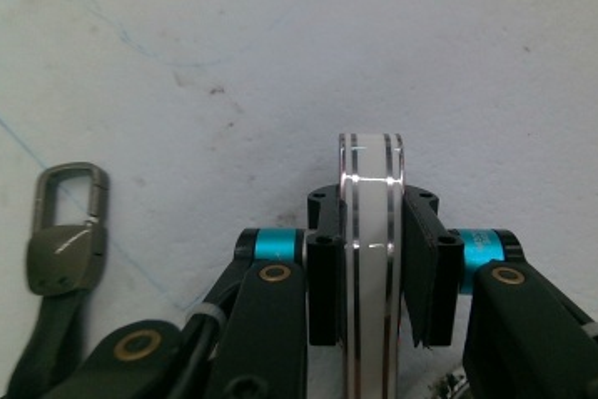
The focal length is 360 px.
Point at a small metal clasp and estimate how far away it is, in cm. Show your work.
Pixel: (67, 246)
Opposite edges: (65, 292), (69, 163)
Apparent span = sqrt((69 - 65)^2 + (292 - 163)^2) = 129 px
Real span: about 4.3 cm
Distance = focal length * real span / apparent span = 360 * 4.3 / 129 = 12.0 cm
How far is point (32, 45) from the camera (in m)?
0.14
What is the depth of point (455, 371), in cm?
10.6
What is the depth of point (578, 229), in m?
0.12
